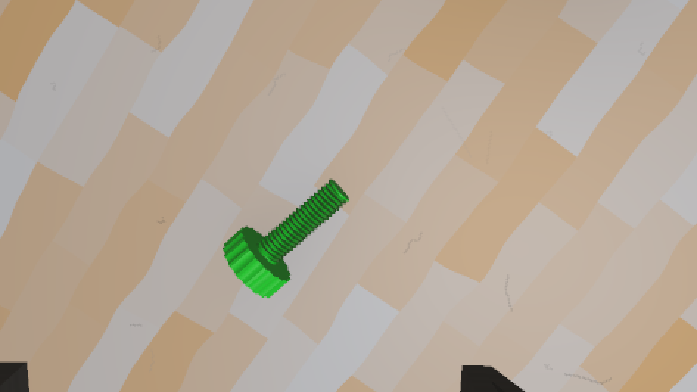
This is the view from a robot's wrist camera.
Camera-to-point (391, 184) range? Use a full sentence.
Point (391, 184) has a depth from the camera of 16.8 cm.

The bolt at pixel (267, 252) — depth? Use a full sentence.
The bolt at pixel (267, 252) sits 16.0 cm from the camera.

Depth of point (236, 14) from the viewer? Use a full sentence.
The camera sees point (236, 14) at a depth of 15.8 cm.

